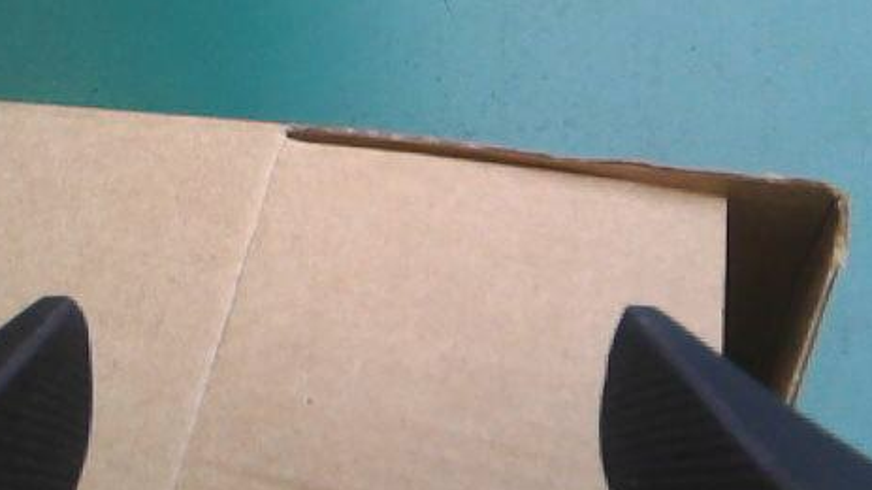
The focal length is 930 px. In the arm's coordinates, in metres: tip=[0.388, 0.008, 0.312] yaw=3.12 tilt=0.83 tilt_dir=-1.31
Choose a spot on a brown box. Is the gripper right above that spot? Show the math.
Brown box: at (353, 326)
Spot straight below the gripper: (418, 411)
Offset right in the picture ≈ -0.012 m
Offset up in the picture ≈ 0.016 m
Picture right, in the arm's axes = (cos(yaw), sin(yaw)) = (cos(3.12), sin(3.12)) = (-1.000, 0.022)
Picture up, in the arm's axes = (-sin(yaw), cos(yaw)) = (-0.022, -1.000)
Move = offset right × picture right + offset up × picture up = -0.012 × (-1.000, 0.022) + 0.016 × (-0.022, -1.000) = (0.012, -0.016) m
Target = tip + move = (0.388, 0.008) + (0.012, -0.016) = (0.400, -0.008) m
Distance to move = √(0.012² + (-0.016)²) = 0.02000 m
Lined up (within 0.02 m)? 0.02000 ≥ 0.02, so no
